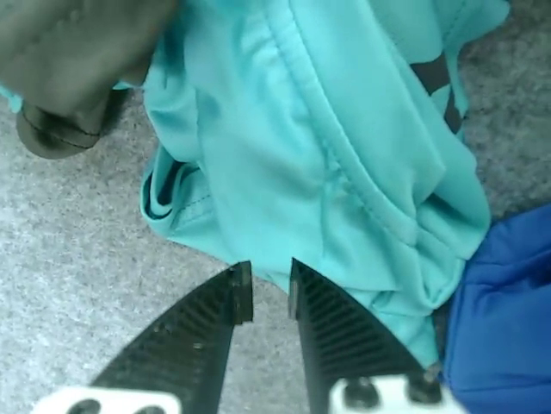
Query: Give me the direct distance from the dark olive garment at (70, 52) to the teal shirt at (327, 147). Roughly is fine.
Result: Best guess: 7 cm.
Query: What's the distance between pixel (462, 389) and pixel (405, 123)? Roughly is fine.
Result: 13 cm
Query: Along the viewing direction, how far away is the teal shirt at (327, 147)? Roughly is fine.
Result: I'd estimate 12 cm.
Query: How much distance separates the camera from the dark olive garment at (70, 52)? Roughly is fine.
Result: About 6 cm from the camera.
